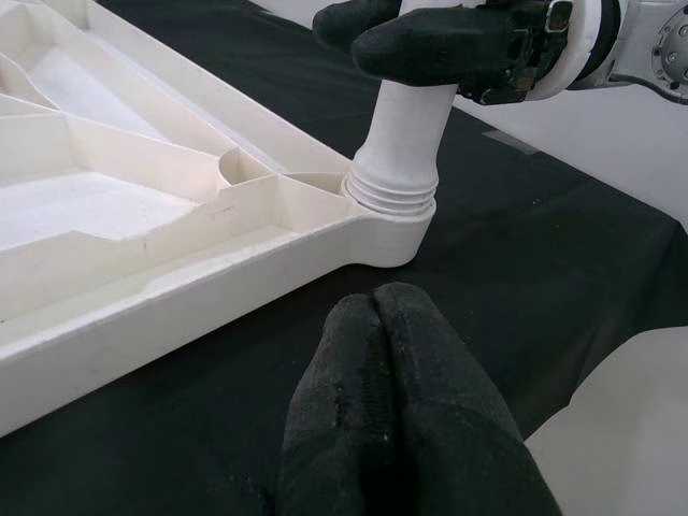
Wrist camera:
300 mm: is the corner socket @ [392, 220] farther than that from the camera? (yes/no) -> no
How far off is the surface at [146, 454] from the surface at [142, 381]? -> 28 mm
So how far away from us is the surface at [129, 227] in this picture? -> 215 mm
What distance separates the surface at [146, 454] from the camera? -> 139 mm
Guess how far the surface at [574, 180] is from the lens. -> 430 mm
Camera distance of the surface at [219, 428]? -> 152 mm
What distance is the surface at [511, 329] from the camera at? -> 227 mm
